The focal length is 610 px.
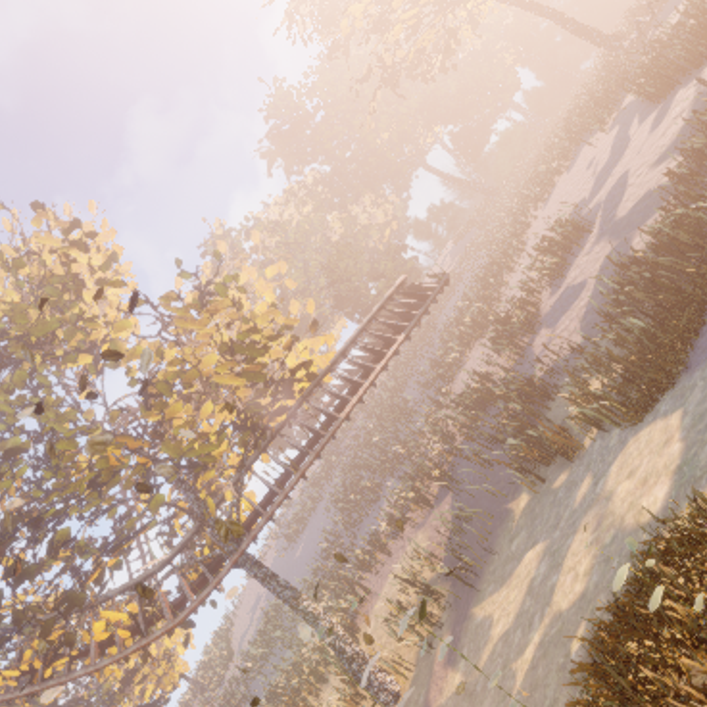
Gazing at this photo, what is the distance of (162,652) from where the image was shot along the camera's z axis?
124ft

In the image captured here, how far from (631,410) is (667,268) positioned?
6.27 metres

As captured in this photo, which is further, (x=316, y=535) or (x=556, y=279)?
(x=316, y=535)

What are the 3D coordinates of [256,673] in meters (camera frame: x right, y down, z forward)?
(-7.50, 22.77, 47.92)

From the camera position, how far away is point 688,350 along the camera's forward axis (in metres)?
13.4

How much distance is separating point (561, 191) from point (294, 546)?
134ft

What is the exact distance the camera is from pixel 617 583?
6343mm

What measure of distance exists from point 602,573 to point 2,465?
17.8m

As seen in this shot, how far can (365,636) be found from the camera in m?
13.4

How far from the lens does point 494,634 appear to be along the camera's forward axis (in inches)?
621

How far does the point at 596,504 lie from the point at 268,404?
1082cm

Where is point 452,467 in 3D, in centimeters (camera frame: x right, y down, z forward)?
(398, 465, 2815)

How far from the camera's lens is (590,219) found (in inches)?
1071

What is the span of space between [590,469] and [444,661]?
7.13 meters

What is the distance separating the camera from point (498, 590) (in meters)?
17.7

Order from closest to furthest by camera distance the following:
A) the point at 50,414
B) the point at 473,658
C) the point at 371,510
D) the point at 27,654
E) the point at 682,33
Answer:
the point at 473,658 → the point at 50,414 → the point at 27,654 → the point at 682,33 → the point at 371,510

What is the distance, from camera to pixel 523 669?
12403 mm

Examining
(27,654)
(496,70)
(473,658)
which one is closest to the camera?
(473,658)

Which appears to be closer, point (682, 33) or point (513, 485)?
point (513, 485)

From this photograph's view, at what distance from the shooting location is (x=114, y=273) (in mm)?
25720

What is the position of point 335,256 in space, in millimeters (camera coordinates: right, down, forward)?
(-1899, -8946, 54845)

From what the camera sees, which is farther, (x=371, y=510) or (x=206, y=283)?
(x=371, y=510)

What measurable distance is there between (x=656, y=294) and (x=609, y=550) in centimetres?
792
